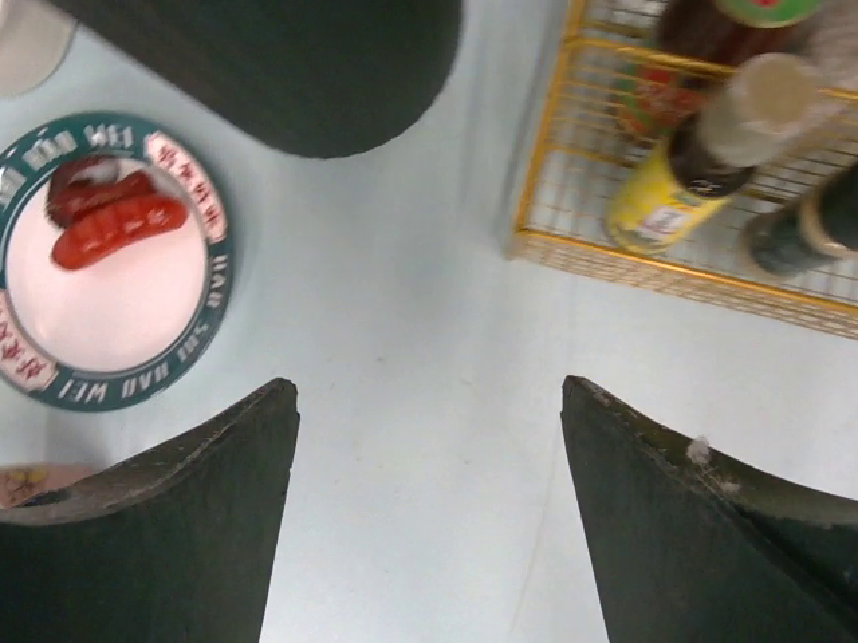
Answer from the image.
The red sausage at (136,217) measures 2.7 cm across.
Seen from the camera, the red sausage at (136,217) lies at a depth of 37.0 cm.
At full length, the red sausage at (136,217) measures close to 9.1 cm.
